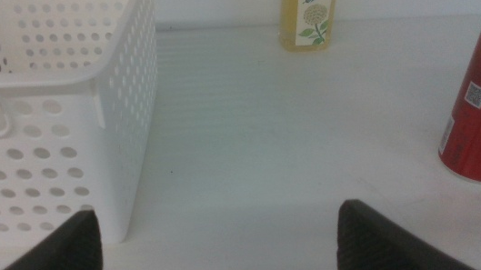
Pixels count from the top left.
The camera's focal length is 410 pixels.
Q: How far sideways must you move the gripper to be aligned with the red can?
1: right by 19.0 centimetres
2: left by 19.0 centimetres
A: 1
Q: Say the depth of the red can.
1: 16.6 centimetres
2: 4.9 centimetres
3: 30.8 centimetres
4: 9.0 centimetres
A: 3
